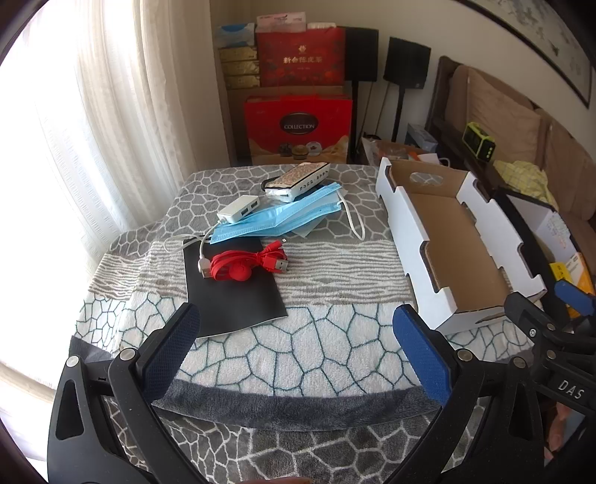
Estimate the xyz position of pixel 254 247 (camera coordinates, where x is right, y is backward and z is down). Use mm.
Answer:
(-50, -282, 8)

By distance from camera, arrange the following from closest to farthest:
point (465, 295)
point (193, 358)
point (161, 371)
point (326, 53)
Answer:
point (161, 371) < point (193, 358) < point (465, 295) < point (326, 53)

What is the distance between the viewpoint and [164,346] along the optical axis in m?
0.070

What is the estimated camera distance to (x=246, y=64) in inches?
22.56

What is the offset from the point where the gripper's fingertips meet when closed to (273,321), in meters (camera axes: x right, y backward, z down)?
(-0.022, -0.089, 0.046)

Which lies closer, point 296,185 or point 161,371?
point 161,371

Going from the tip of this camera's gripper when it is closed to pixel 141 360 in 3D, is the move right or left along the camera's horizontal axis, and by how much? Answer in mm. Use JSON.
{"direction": "left", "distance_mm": 54}

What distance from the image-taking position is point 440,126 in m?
0.806

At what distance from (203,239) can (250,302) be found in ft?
0.368

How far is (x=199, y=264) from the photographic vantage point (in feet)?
0.830

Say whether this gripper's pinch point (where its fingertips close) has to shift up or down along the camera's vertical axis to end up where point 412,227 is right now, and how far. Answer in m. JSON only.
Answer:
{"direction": "up", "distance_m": 0.049}

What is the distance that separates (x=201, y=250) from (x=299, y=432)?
0.234 m

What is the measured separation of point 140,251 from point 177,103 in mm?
282

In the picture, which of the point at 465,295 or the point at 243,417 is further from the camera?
the point at 465,295

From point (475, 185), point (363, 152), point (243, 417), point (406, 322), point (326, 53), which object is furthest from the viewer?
point (363, 152)

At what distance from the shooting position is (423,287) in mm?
197

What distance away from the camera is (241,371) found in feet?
0.602

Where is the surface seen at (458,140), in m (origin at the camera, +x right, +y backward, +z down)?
(0.609, -0.645, -0.373)

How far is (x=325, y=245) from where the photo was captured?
284 millimetres

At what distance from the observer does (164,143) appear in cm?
36.3

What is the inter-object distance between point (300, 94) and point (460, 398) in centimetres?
77.1

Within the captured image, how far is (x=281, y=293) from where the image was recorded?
0.241 metres

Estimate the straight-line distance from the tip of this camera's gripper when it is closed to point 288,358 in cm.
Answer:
9.6

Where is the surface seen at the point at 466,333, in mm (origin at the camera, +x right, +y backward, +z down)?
(191, -189, 104)

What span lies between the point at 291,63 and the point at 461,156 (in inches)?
26.05

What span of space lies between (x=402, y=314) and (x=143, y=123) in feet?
1.575

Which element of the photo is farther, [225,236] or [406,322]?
[225,236]
